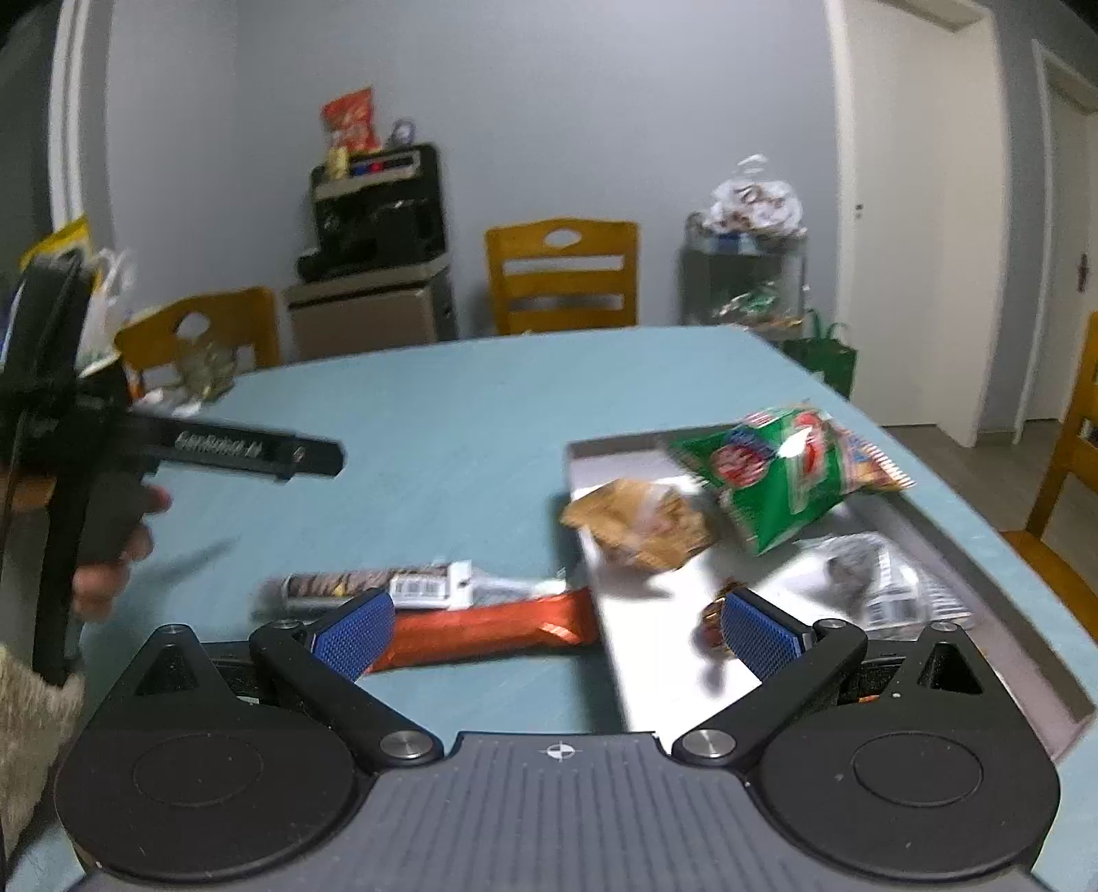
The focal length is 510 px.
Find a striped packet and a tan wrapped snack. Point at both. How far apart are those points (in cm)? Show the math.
Striped packet: at (871, 463), depth: about 25.4 cm
Tan wrapped snack: at (637, 525), depth: about 24.9 cm
Gap across the image: about 14.3 cm
Depth gap = 25.4 - 24.9 = 0.5 cm
Total distance = sqrt(gap across the image^2 + depth gap^2) = sqrt(14.3^2 + 0.5^2) = 14.3 cm
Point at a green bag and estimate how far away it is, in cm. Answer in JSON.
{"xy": [777, 473], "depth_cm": 24.7}
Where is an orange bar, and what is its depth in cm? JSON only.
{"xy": [480, 628], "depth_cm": 22.9}
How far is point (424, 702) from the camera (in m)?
0.208
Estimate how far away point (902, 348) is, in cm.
174.7
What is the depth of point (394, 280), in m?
1.169
